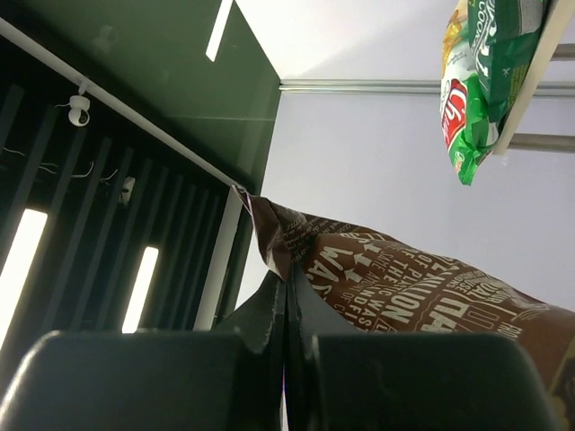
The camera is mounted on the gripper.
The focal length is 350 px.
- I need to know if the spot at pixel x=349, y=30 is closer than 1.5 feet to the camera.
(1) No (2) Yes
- 1
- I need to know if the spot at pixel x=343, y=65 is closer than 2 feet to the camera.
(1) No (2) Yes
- 1
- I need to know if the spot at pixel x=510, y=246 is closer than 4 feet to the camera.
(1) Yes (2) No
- 1
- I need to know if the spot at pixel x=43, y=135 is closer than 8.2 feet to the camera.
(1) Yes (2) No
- 1
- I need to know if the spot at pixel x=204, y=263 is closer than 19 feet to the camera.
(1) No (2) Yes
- 2
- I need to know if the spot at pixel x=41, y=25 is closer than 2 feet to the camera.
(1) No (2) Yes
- 1
